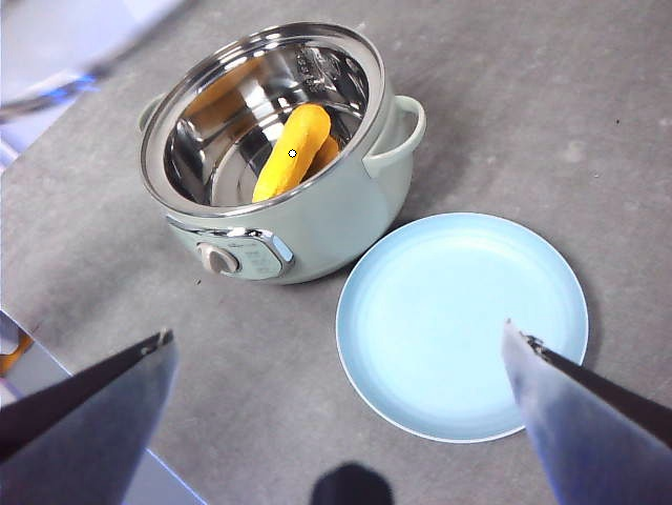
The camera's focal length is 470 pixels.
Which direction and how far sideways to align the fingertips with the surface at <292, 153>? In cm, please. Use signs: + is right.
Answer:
-5.0
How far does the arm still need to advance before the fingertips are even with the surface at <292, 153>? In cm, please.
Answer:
34.9
